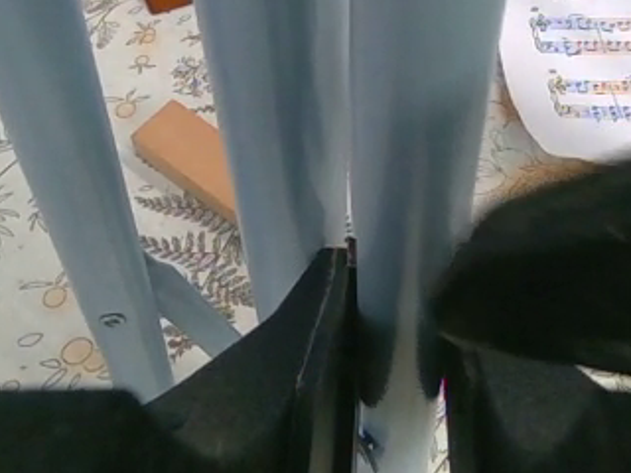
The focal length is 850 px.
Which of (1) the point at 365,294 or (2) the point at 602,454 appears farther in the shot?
(1) the point at 365,294

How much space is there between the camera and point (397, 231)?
0.097 meters

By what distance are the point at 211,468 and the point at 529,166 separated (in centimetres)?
32.9

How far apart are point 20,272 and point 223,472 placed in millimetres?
311

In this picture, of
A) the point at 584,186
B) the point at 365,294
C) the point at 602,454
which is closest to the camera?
the point at 602,454

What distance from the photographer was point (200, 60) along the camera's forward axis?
0.387 meters

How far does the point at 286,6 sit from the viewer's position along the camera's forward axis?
9.3 cm

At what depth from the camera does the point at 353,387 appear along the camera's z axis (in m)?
0.125

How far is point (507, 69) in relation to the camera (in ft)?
1.235

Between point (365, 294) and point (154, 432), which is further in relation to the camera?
point (365, 294)

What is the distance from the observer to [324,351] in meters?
0.098

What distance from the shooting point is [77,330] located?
0.328m

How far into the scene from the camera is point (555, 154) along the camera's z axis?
358 millimetres

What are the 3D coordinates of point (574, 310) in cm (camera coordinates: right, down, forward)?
(1.9, 0.5, 6.2)

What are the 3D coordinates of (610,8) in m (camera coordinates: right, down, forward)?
(0.146, -0.113, 0.399)

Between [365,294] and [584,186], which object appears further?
[365,294]

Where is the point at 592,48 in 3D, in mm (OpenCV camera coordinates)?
(132, -89, 386)

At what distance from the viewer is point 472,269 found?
61mm

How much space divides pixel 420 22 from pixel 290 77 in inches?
1.29

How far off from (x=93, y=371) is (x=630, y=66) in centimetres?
26.8

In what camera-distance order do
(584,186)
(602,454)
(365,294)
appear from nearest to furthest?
(602,454) < (584,186) < (365,294)

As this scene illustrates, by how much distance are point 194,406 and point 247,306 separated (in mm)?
250

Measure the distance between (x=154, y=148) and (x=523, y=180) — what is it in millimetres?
153
